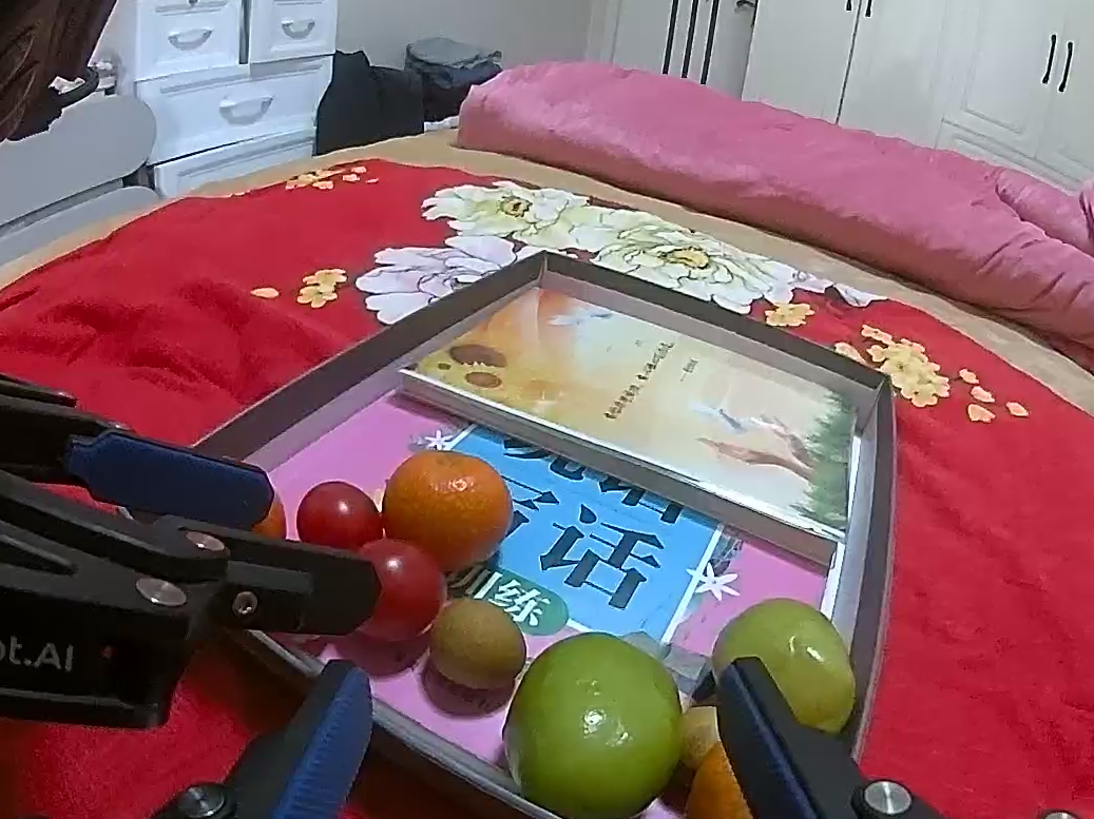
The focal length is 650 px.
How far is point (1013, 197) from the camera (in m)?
0.811
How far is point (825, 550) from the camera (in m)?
0.235
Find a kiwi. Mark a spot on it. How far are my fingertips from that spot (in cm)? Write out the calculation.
Where the fingertips would meet: pixel (555, 677), depth ≈ 12.9 cm
Kiwi: pixel (477, 645), depth ≈ 17.0 cm
Forward = object depth − fingertip depth = 17.0 − 12.9 = 4.1 cm
Right of the fingertips ≈ -2.1 cm
Down from the fingertips ≈ 0.3 cm
Distance = √(forward² + right² + down²) = √(4.1² + (-2.1)² + 0.3²) = 4.6 cm
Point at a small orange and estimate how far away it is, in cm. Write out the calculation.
Position in the image: (447, 502)
Opposite edges: (393, 472), (502, 539)
Size in pixels = √((502 − 393)² + (539 − 472)²) = 128 px
True size ≈ 4.1 cm
Depth = focal length × true size / size in pixels = 650 × 4.1 / 128 = 20.8 cm
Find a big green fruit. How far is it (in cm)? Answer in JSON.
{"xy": [594, 717], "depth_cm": 13.6}
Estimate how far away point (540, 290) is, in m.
0.380
